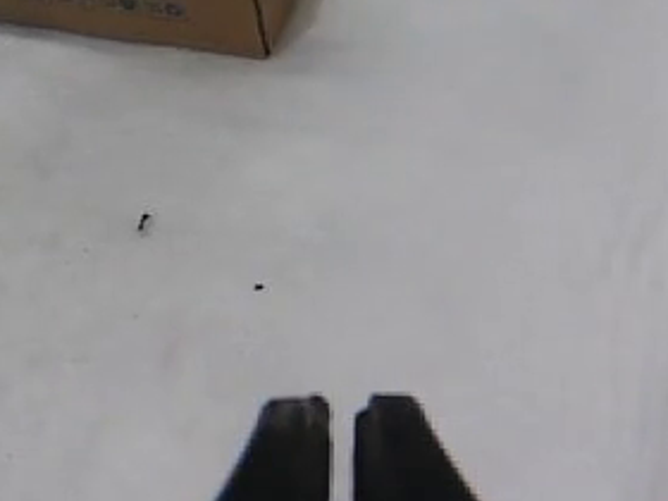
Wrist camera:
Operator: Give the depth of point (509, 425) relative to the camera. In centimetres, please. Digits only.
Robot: 38.9
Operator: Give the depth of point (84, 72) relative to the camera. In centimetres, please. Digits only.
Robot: 49.6
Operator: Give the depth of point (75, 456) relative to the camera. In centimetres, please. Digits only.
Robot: 39.3
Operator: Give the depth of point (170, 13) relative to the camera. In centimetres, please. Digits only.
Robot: 48.9
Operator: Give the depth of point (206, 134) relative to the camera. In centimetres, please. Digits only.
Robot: 47.1
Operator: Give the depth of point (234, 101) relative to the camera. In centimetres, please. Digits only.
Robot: 48.1
